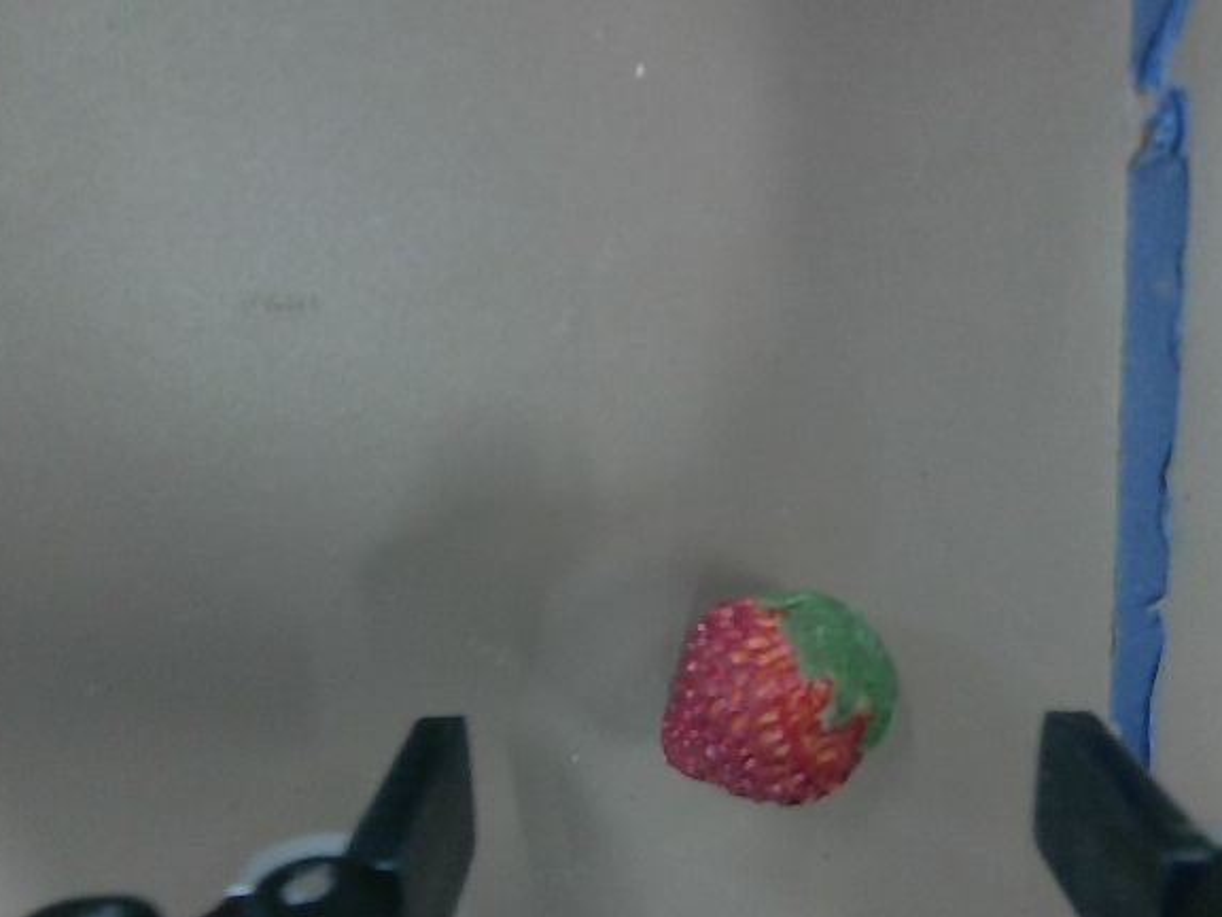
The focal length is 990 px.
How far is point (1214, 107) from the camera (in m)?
0.145
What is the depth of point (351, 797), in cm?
16.7
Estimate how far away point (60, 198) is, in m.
0.130
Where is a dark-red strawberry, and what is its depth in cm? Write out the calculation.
Pixel: (783, 684)
Opposite edges: (679, 665), (887, 725)
Apparent size = sqrt((887 - 679)^2 + (725 - 665)^2) = 216 px
True size: about 3.3 cm
Distance = focal length * true size / apparent size = 990 * 3.3 / 216 = 15.1 cm
